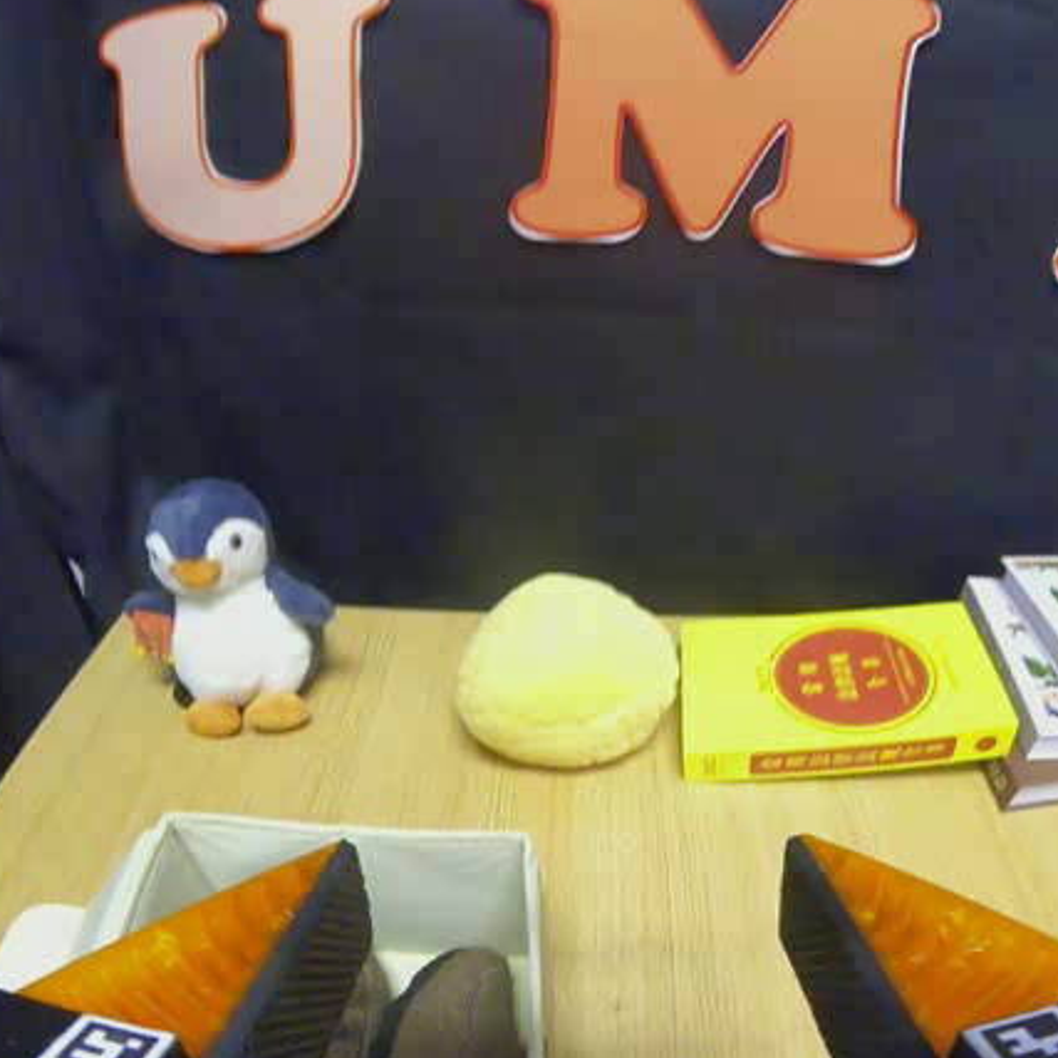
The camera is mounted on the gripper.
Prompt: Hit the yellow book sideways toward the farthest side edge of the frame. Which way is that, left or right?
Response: left

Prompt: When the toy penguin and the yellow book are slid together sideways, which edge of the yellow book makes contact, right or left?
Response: left

